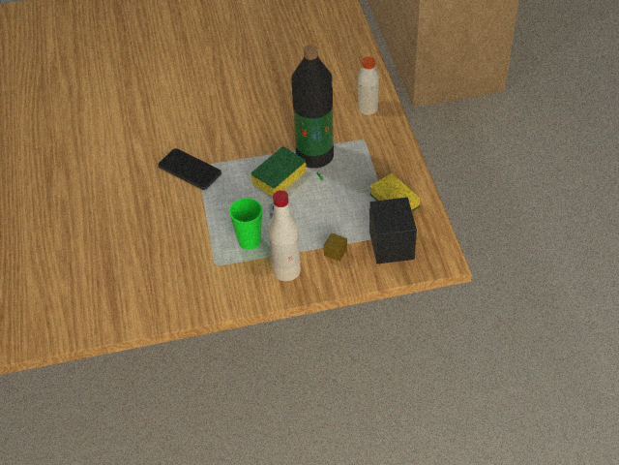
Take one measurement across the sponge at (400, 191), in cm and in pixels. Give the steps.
Physical span ≈ 10.5 cm
Edges: (373, 183), (418, 197)
Span in pixels = √((418 − 373)² + (197 − 183)²) = 47 px
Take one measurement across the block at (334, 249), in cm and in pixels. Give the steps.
Physical span ≈ 5.1 cm
Edges: (331, 258), (340, 235)
Span in pixels = √((340 − 331)² + (258 − 235)²) = 25 px
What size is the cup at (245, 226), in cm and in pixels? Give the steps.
Physical span ≈ 11.1 cm
Edges: (245, 198), (245, 249)
Span in pixels = 249 − 198 = 51 px
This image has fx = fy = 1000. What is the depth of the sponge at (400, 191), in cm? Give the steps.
Depth = focal length × physical span ÷ span in pixels = 1000 × 10.5 ÷ 47 = 223.4 cm
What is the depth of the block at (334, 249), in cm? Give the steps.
Depth = focal length × physical span ÷ span in pixels = 1000 × 5.1 ÷ 25 = 204.0 cm
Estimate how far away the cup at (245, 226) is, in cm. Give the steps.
Depth = focal length × physical span ÷ span in pixels = 1000 × 11.1 ÷ 51 = 217.6 cm
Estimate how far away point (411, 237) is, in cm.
206.2
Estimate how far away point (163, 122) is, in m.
2.417
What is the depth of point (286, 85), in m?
2.488
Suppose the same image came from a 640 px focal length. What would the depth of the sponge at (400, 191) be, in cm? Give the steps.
Depth = focal length × physical span ÷ span in pixels = 640 × 10.5 ÷ 47 = 143.0 cm
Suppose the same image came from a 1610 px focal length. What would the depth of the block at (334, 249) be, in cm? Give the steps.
Depth = focal length × physical span ÷ span in pixels = 1610 × 5.1 ÷ 25 = 328.4 cm
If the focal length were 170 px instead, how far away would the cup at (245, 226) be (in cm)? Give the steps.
Depth = focal length × physical span ÷ span in pixels = 170 × 11.1 ÷ 51 = 37.0 cm
